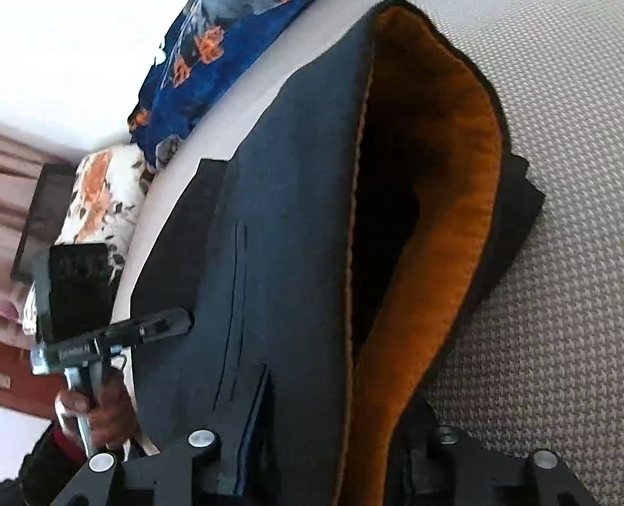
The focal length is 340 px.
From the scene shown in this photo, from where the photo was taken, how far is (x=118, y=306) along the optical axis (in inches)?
27.86

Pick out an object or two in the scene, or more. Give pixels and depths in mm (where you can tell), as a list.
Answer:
- pants (288, 242)
- blue patterned blanket (266, 3): 392 mm
- white flowered pillow (99, 191): 894 mm

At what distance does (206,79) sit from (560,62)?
22.63 inches

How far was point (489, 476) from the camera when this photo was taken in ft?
0.183

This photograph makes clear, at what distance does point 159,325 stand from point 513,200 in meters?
0.238

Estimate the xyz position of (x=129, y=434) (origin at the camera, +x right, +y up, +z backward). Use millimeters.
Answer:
(-199, -190, -291)

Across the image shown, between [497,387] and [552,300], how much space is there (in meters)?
0.032

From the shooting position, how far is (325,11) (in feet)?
1.131

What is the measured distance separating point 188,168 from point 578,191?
565mm

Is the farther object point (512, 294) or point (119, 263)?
point (119, 263)

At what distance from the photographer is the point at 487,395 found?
0.092m

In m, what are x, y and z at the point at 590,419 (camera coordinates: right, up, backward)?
(0.078, -0.044, -0.062)

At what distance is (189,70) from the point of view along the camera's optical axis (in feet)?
1.743

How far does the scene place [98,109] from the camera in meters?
0.842

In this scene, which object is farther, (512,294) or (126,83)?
(126,83)

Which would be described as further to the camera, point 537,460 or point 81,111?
point 81,111

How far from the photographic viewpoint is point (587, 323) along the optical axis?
0.244 ft

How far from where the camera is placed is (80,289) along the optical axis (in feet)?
0.917
